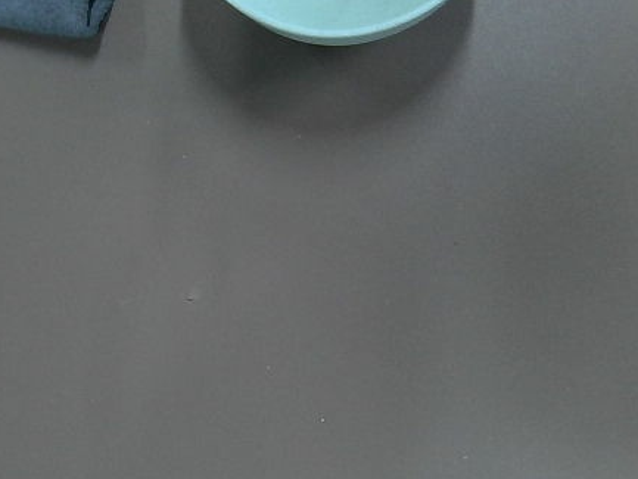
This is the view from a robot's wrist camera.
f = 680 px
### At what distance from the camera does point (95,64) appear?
Approximately 33.5 centimetres

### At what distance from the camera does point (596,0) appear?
Approximately 31.4 centimetres

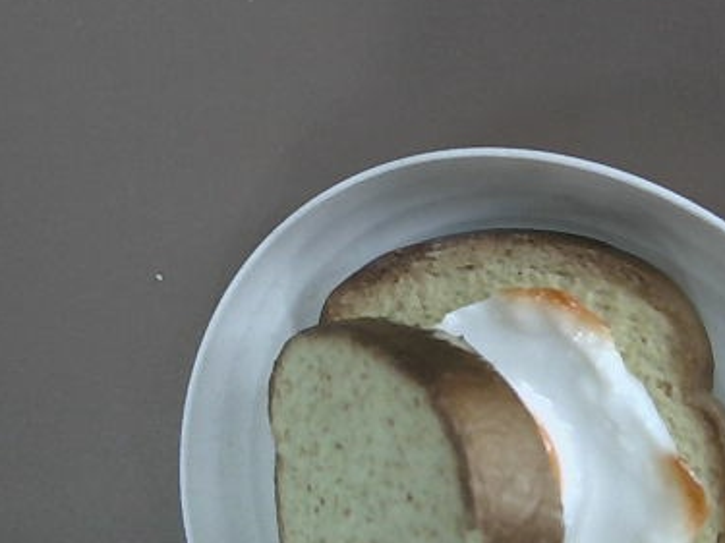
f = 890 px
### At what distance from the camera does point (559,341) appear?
Approximately 20.3 centimetres

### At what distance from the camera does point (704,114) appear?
Approximately 20.3 centimetres

